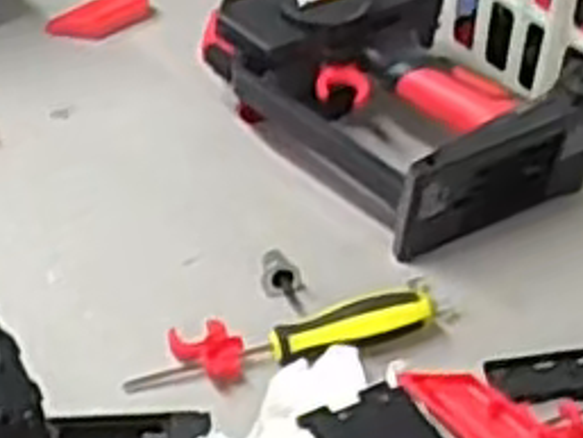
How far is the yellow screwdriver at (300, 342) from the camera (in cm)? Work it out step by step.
Edge pixels: (128, 380), (440, 314)
True size across the line of sight ≈ 15.4 cm
Size in pixels = √((440 - 128)² + (380 - 314)²) = 319 px
Focal length ≈ 1270 px
Distance = focal length × true size / size in pixels = 1270 × 15.4 / 319 = 61.3 cm
